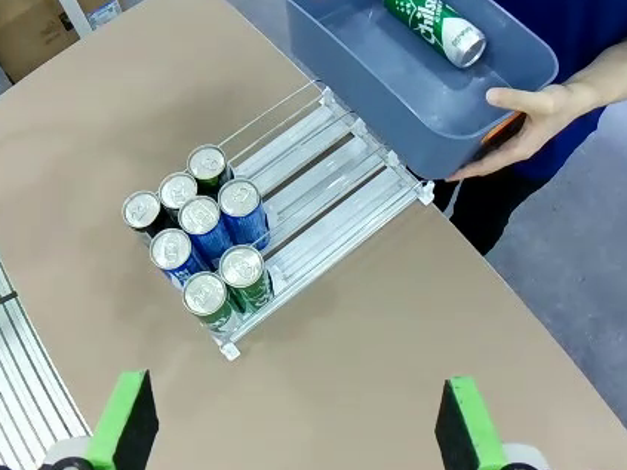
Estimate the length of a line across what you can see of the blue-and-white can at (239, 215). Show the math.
True size: about 4.9 cm
Edge pixels: (224, 220), (263, 209)
Size in the image = sqrt((263 - 224)^2 + (220 - 209)^2) = 41 px
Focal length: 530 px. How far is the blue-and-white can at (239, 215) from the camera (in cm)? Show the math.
Depth = focal length * true size / size in the image = 530 * 4.9 / 41 = 63.3 cm
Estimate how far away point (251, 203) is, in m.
0.64
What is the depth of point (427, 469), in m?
0.64
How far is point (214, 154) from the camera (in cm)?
69.0
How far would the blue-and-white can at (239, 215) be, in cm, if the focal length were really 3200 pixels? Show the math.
Depth = focal length * true size / size in the image = 3200 * 4.9 / 41 = 382.4 cm
